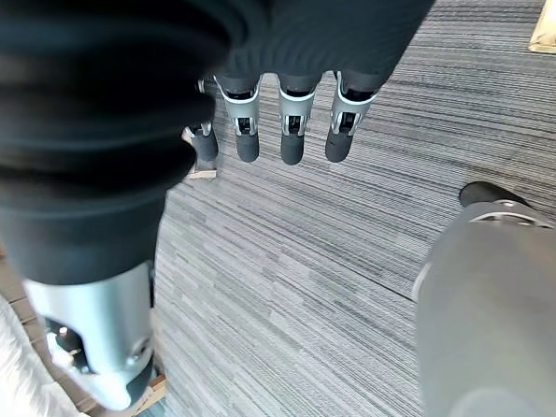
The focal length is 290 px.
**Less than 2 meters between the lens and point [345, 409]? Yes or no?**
yes

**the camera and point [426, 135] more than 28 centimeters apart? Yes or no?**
yes

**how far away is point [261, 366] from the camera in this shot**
roughly 95.8 centimeters

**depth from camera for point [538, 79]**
roughly 47.7 centimeters

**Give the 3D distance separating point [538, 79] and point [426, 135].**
roughly 17.1 centimeters

